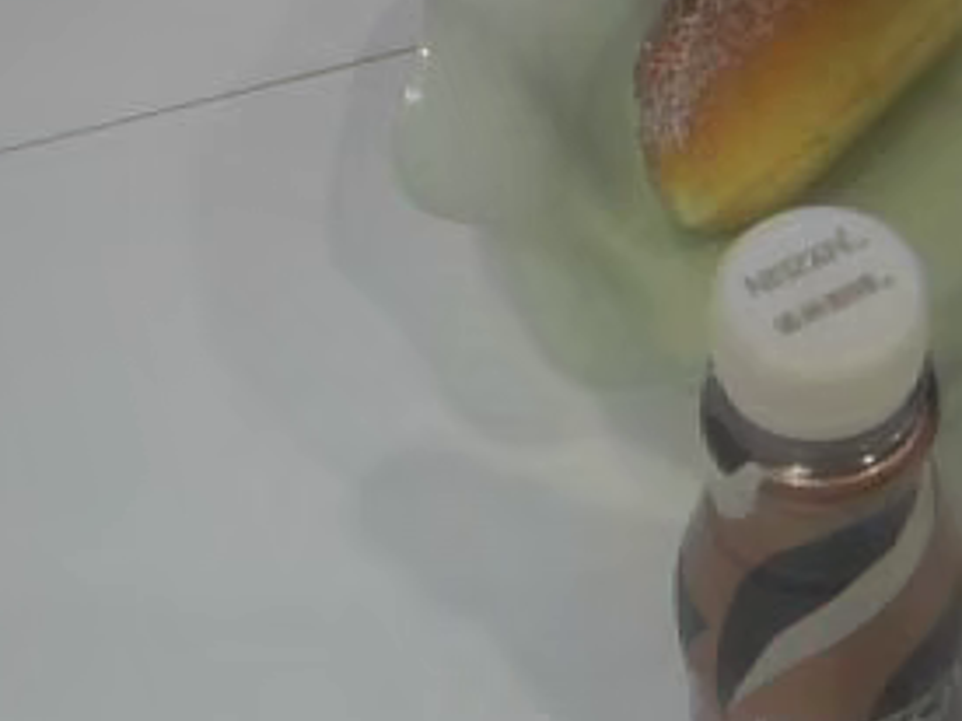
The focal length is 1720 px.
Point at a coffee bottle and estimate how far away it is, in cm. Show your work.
Pixel: (820, 568)
Edges: (694, 521), (949, 521)
Apparent size = 949 − 694 = 255 px
Actual size ≈ 4.4 cm
Depth = focal length × actual size ÷ apparent size = 1720 × 4.4 ÷ 255 = 29.7 cm
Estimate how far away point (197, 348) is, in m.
0.46
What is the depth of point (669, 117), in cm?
42.0
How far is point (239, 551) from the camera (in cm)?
42.7
